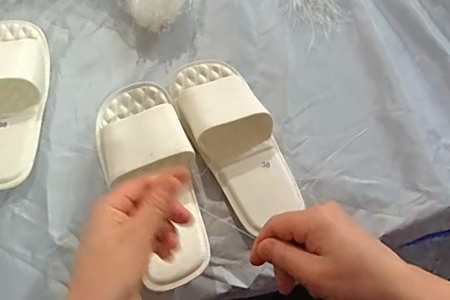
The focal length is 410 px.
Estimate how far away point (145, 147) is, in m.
0.434
